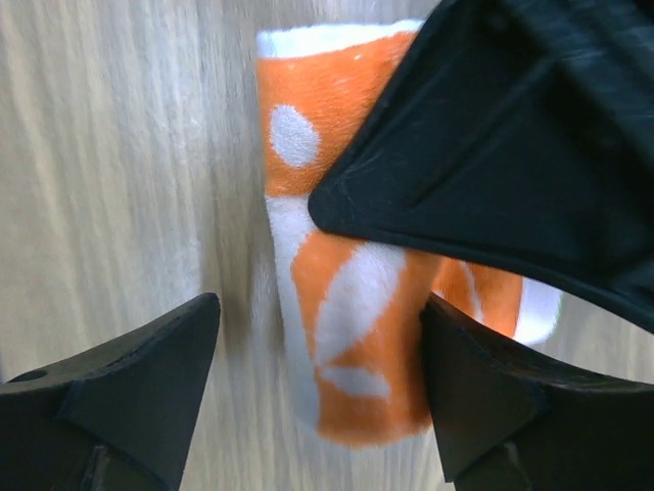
d(the surface at x=170, y=319, the surface at x=370, y=98) (centimeters): 8.1
d(the surface at x=166, y=81, the surface at x=363, y=19) (centimeters): 7.5
d(the surface at x=51, y=145, the surface at x=596, y=162) (centimeters): 16.9
the surface at x=363, y=19 depth estimate (centimeters): 14.6
